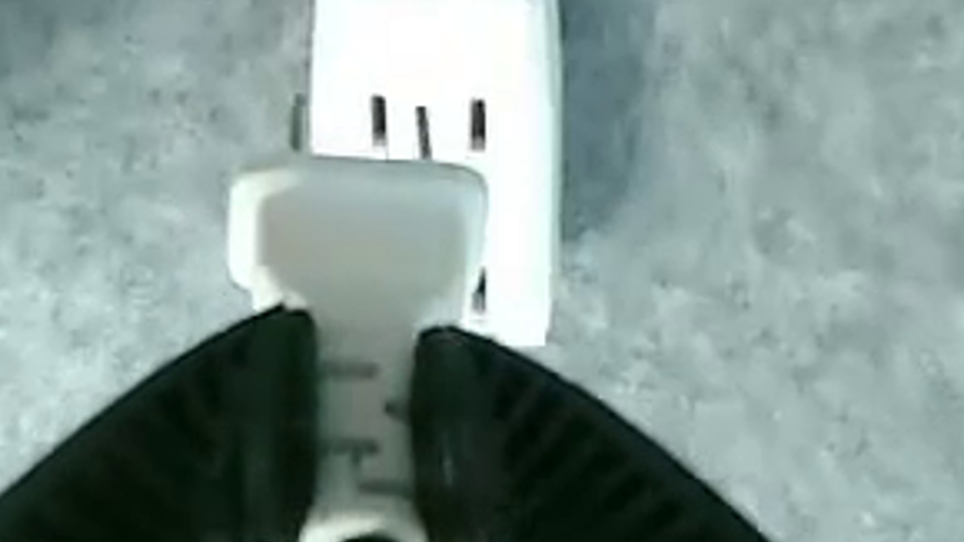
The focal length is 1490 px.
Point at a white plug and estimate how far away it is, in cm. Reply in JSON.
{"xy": [433, 11], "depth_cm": 17.1}
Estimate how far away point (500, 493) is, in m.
0.107
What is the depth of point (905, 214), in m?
0.196
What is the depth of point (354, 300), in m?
0.127
